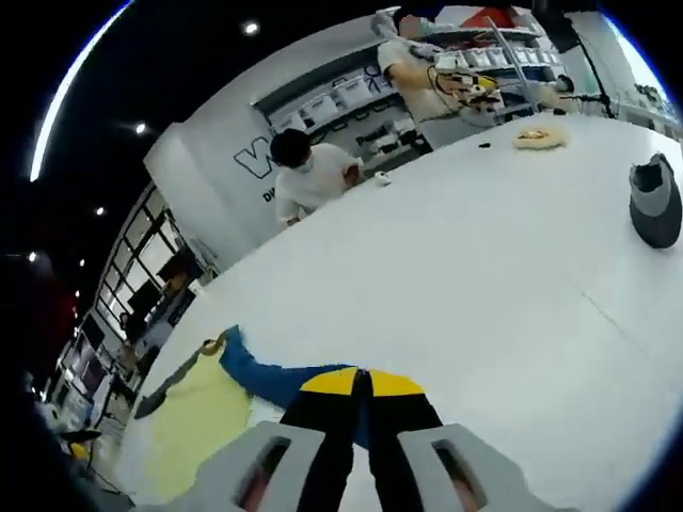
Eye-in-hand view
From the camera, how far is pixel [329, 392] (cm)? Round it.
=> 8 cm
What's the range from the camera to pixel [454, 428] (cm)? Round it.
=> 5 cm
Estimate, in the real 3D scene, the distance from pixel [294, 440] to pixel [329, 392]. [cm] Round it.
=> 3 cm
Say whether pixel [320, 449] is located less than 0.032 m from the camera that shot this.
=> no
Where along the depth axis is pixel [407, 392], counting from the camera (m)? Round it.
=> 0.08 m
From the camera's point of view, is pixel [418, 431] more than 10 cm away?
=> no
